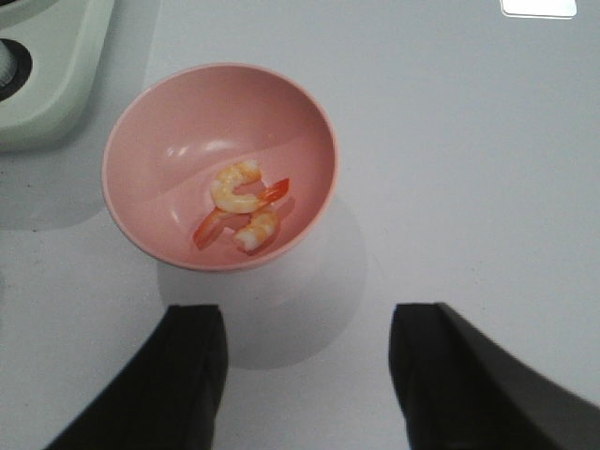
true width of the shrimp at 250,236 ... 1.7 cm
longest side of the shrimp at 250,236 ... 3.2 cm
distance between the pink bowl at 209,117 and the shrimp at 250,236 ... 8.8 cm
